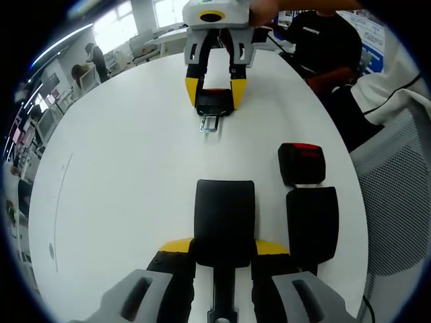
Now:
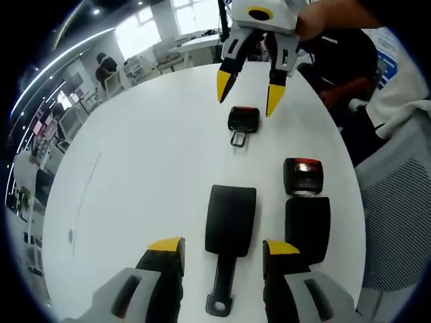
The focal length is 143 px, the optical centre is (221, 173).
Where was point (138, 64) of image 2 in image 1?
[114, 60]
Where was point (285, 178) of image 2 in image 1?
[283, 167]
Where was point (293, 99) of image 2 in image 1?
[279, 83]
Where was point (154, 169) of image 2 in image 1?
[127, 167]
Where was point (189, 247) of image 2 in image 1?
hidden
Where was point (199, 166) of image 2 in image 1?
[178, 159]
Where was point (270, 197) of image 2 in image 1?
[266, 190]
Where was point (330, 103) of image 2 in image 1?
[313, 90]
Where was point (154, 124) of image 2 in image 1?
[126, 116]
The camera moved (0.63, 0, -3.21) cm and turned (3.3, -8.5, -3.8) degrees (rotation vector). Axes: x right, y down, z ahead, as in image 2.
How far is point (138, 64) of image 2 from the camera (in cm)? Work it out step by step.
In image 1: (114, 60)
Lens distortion: too large to triangulate
Depth ≈ 215.6 cm
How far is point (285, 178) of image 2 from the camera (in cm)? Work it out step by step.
In image 1: (283, 167)
Lens distortion: too large to triangulate
Depth ≈ 15.7 cm
